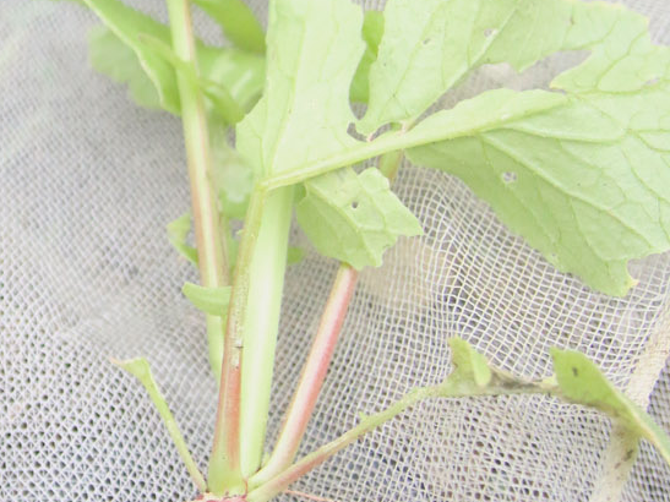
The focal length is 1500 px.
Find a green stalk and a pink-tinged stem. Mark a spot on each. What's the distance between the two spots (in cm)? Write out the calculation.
Green stalk: at (279, 200), depth ≈ 26.3 cm
Pink-tinged stem: at (312, 372), depth ≈ 25.7 cm
Gap in the image plane ≈ 3.0 cm
Depth gap = 26.3 − 25.7 = 0.6 cm
Total distance = √(gap in the image plane² + depth gap²) = √(3.0² + 0.6²) = 3.1 cm
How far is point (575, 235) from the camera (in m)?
0.24
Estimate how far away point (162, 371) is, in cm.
27.3
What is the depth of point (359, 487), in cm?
25.7
